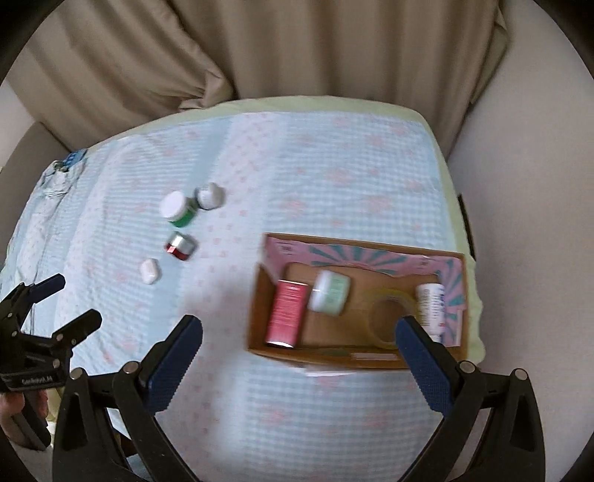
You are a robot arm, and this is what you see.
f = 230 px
Is point [468, 155] further away from the camera than point [282, 354]? -> Yep.
What depth would a depth sensor at the camera report for point [329, 422]? -> The camera is 30.5 cm from point [329, 422].
farther from camera: point [349, 396] than point [201, 230]? -> Nope.
From this vantage point, how far off is point [430, 178]? -> I'd estimate 45.0 cm.
Depth of point [215, 261] from the viewer? -> Approximately 44.4 cm.
